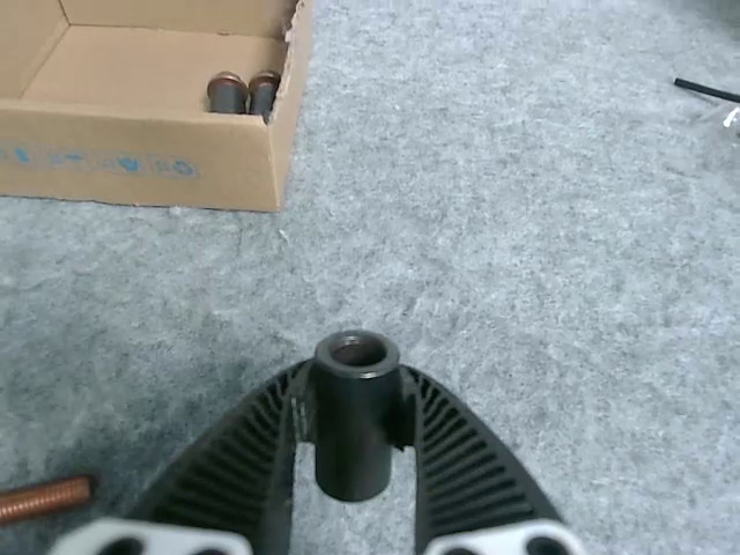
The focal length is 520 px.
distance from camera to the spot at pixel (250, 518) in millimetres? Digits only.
79
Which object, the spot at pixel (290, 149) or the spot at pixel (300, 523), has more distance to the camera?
spot at pixel (290, 149)
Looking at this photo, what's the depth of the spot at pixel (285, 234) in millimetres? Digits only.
235
